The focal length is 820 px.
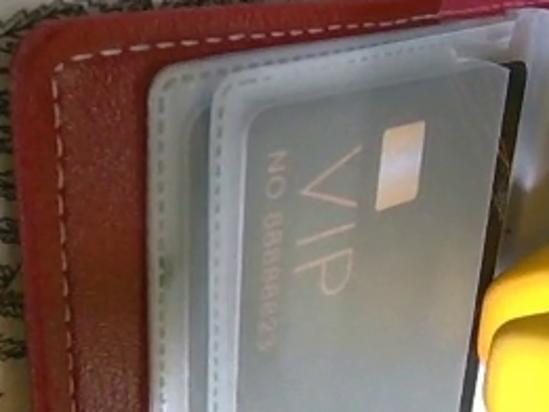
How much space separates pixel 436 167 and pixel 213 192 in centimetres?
3.8

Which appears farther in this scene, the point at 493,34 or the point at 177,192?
the point at 493,34

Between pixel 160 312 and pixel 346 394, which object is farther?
pixel 346 394

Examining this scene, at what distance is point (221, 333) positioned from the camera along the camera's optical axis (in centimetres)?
9.3

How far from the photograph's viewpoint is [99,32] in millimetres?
76

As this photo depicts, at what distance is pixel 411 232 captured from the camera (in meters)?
0.112

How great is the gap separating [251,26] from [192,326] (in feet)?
0.109

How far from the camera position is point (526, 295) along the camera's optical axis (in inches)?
5.07

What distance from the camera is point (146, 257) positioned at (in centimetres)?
8.5

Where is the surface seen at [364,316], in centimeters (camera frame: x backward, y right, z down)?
(-11.0, 1.2, 1.5)

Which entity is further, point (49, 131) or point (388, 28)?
point (388, 28)

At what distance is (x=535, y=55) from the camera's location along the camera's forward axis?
123 millimetres

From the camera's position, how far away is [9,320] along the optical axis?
3.34 inches

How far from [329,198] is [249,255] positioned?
1.3cm

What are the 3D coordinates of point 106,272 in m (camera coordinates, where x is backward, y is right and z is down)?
(-0.083, -0.017, 0.007)

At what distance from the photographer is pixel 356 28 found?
0.321 ft

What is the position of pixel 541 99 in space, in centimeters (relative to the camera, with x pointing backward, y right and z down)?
(-12.6, 4.1, -1.6)

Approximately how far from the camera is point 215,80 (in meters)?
0.083

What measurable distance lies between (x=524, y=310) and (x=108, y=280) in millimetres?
73

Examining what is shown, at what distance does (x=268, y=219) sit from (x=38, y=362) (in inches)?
1.13

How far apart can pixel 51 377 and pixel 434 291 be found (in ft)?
0.192
